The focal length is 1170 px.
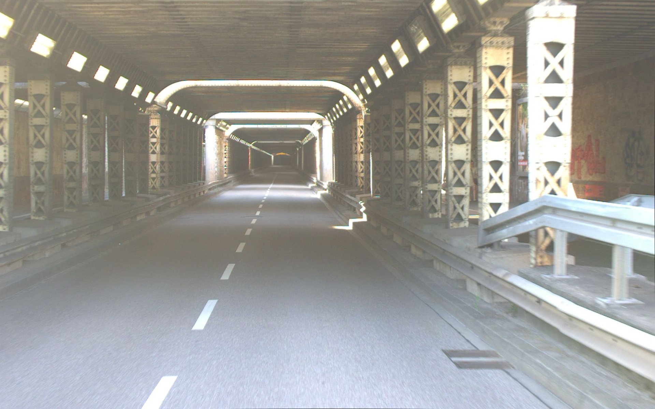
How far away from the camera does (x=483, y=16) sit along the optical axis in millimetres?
16964

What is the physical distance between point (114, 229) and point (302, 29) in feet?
23.4

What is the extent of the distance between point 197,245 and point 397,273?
7649 mm

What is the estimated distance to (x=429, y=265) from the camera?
788 inches

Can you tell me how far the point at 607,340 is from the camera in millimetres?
9114

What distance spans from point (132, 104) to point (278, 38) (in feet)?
26.4

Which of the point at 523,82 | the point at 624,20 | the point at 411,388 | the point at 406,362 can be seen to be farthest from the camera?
the point at 624,20

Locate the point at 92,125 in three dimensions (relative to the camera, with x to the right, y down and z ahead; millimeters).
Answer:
(-5313, -1702, 26700)

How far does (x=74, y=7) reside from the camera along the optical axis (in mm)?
20970

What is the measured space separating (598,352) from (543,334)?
2.18m

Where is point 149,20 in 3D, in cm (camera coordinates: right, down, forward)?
(-348, -353, 2310)

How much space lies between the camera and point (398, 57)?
90.9 feet

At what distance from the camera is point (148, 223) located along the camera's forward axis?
107ft

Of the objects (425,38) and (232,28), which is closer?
(425,38)

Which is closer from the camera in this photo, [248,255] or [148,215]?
[248,255]

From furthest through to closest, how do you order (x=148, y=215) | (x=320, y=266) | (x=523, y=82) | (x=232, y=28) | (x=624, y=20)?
(x=148, y=215)
(x=232, y=28)
(x=624, y=20)
(x=320, y=266)
(x=523, y=82)

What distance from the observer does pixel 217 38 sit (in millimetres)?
26576

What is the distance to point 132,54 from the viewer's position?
3032cm

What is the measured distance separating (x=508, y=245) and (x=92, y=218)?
12739 mm

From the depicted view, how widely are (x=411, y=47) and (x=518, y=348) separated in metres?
14.5

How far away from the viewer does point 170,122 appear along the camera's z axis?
4355 cm

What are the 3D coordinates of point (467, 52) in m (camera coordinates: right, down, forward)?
(2.42, -2.50, 19.88)

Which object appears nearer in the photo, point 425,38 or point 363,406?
point 363,406
